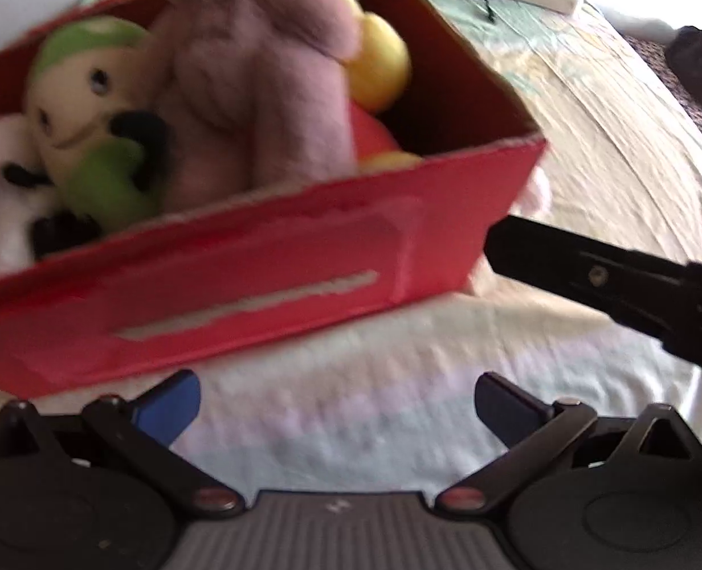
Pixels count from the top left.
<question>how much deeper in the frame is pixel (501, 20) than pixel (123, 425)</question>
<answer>33.1 cm</answer>
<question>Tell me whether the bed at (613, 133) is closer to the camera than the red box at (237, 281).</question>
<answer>no</answer>
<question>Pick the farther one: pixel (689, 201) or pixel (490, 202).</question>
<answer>pixel (689, 201)</answer>
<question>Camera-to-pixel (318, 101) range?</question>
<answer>13.5 cm</answer>
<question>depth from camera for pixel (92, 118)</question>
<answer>14.4 cm</answer>
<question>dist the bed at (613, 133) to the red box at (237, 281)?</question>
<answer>37.7 cm</answer>
